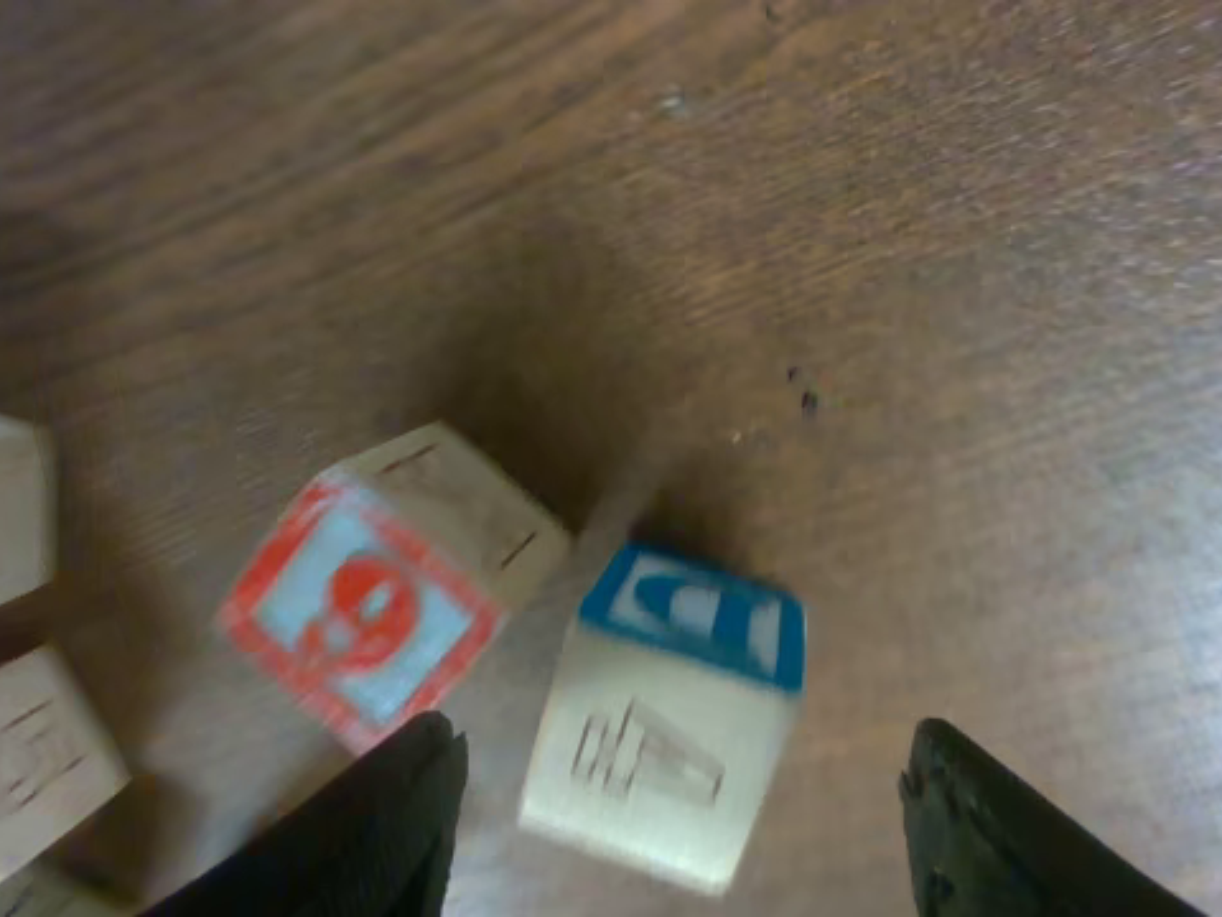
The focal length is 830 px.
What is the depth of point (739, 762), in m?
0.102
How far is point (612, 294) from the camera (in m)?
0.121
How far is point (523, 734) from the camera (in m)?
0.140
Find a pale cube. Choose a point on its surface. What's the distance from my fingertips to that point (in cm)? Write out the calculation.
Where the fingertips would meet: at (675, 759), depth: about 9.5 cm
Pale cube: at (670, 711), depth: about 10.2 cm
Ahead = object depth - fingertip depth = 10.2 - 9.5 = 0.7 cm
Right of the fingertips: about -0.1 cm
Down from the fingertips: about -0.3 cm
Straight-line distance = sqrt(ahead^2 + right^2 + down^2) = sqrt(0.7^2 + (-0.1)^2 + (-0.3)^2) = 0.8 cm
